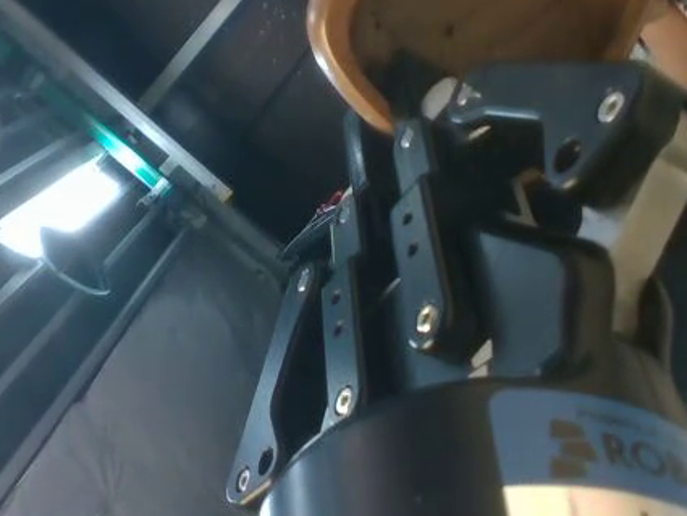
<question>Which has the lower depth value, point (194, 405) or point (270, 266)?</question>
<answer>point (194, 405)</answer>
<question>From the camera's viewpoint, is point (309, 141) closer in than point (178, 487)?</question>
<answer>no</answer>
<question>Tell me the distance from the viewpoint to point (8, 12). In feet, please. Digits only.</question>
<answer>12.0</answer>
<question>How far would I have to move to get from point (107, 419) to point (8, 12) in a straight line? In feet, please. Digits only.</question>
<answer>5.9</answer>
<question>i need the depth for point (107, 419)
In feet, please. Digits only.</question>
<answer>8.8</answer>
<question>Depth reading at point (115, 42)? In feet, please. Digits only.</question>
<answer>12.7</answer>
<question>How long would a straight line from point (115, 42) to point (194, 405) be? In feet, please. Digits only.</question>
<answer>5.4</answer>
